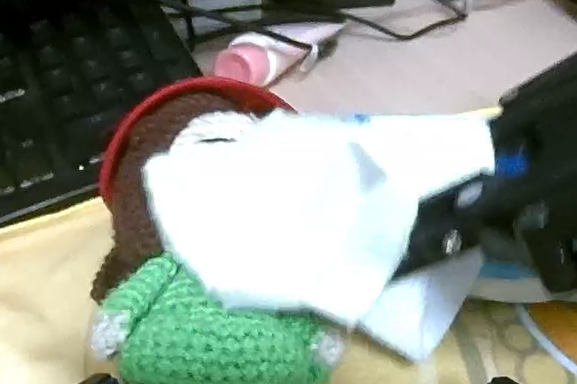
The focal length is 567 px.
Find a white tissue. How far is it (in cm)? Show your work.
Location: (300, 213)
Endpoints: (319, 114), (320, 315)
Apparent size = sqrt((320 - 319)^2 + (315 - 114)^2) = 201 px
Physical size ≈ 5.4 cm
Depth = focal length * physical size / apparent size = 567 * 5.4 / 201 = 15.2 cm
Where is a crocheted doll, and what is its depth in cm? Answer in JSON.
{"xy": [217, 342], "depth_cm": 13.8}
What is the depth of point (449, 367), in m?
0.190
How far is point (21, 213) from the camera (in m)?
0.221
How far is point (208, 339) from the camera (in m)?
0.138
